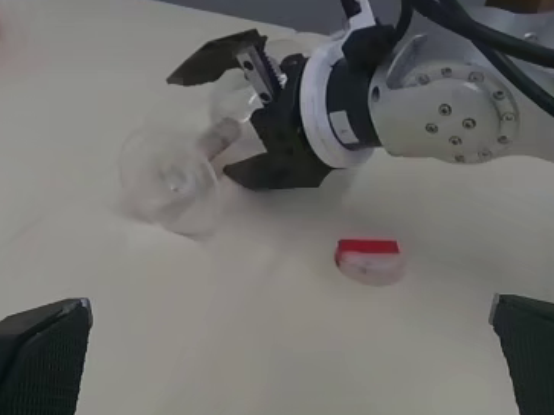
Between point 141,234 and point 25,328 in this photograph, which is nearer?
point 25,328

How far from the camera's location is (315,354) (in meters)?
0.294

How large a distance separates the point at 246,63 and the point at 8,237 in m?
0.173

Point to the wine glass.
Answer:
(170,180)

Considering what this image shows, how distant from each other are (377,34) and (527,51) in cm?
8.0

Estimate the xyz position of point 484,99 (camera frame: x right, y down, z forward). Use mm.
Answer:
(86, -44, 259)

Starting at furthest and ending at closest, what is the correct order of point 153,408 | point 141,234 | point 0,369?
point 141,234 > point 153,408 > point 0,369

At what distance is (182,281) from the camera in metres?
0.330

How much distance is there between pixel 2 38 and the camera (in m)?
0.619

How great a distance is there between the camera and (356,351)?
29.7 centimetres

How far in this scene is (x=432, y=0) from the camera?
0.797 feet

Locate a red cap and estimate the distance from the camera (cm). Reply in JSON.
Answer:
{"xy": [370, 257], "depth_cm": 32.9}

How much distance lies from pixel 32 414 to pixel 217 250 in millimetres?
280

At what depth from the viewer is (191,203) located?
381 millimetres

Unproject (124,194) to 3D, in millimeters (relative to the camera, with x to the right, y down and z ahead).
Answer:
(-99, -8, 391)

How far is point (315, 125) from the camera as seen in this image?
321 mm

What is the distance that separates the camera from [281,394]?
271 millimetres

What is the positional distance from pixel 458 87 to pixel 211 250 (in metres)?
0.164

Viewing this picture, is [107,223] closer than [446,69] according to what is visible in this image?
No
